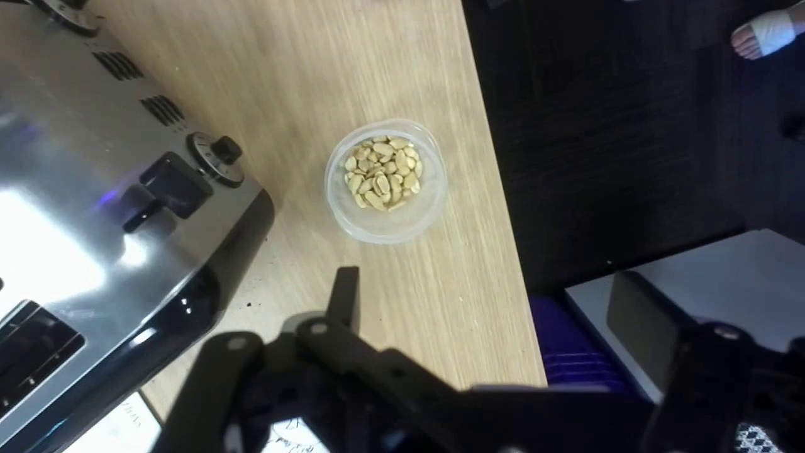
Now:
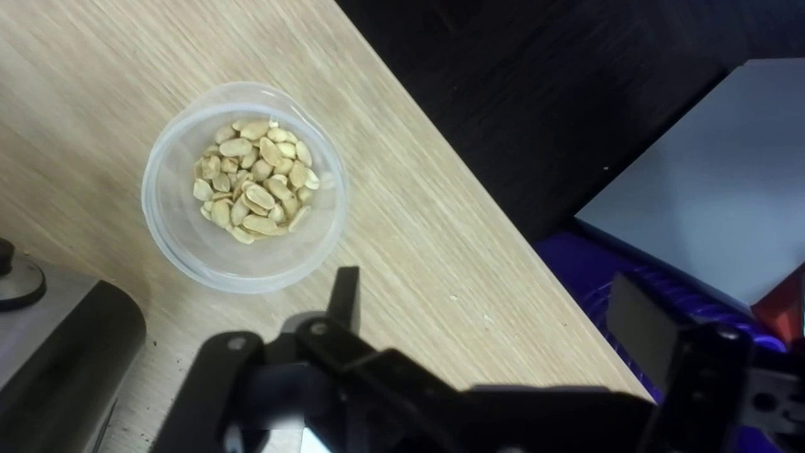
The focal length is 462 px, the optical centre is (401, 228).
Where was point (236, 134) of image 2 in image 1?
[387, 141]
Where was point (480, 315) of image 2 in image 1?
[472, 318]
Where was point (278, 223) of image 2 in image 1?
[384, 203]
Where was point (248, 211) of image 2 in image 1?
[371, 188]
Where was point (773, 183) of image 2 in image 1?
hidden
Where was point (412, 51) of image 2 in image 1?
[497, 97]
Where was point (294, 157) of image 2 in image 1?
[412, 169]
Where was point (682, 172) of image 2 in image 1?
[668, 294]
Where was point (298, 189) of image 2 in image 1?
[405, 188]
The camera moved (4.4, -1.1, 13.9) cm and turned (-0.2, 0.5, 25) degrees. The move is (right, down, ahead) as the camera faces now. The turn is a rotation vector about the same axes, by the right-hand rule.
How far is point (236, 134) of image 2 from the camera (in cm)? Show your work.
In image 1: (387, 141)
Lens distortion: small
Corrected for the turn = (387, 141) rotated by (0.2, -0.5, -25) degrees = (347, 154)
Shift in x = 347 - 236 = 111 px
Pixels from centre = 347 - 401 = -54 px
Depth = (focal length × move right - pixels from centre × move ahead) / shift = (462 × 4.4 - (-54) × 13.9) / 111 = (2032.8 - (-750.6)) / 111 = 2783.4 / 111 = 25.1 cm
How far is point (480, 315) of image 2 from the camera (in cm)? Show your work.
In image 1: (472, 318)
Lens distortion: small
Corrected for the turn = (472, 318) rotated by (0.2, -0.5, -25) degrees = (499, 279)
Shift in y = 279 - 315 = -36 px
Pixels from centre = 279 - 228 = 51 px
Depth = (focal length × move down - pixels from centre × move ahead) / shift = (462 × (-1.1) - 51 × 13.9) / (-36) = (-508.2 - 708.9) / (-36) = -1217.1 / (-36) = 33.8 cm
